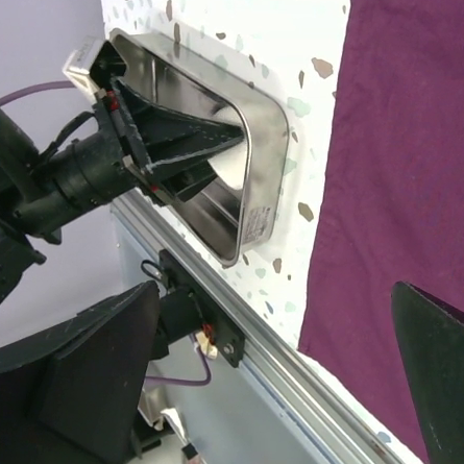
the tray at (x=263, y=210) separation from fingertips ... 8.3in
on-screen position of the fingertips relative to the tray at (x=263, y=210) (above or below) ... below
